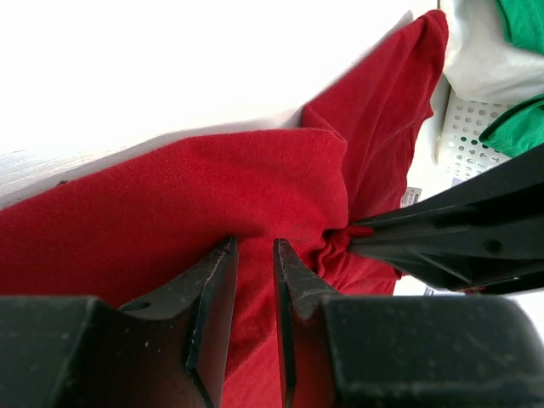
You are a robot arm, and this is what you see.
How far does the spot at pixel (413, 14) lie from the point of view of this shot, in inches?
9.1 inches.
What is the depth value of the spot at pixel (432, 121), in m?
0.370 metres.
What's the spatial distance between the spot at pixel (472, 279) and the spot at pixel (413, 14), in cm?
18.4 centimetres.
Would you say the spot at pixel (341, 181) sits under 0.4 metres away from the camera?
Yes.
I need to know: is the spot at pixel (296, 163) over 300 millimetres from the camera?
No.
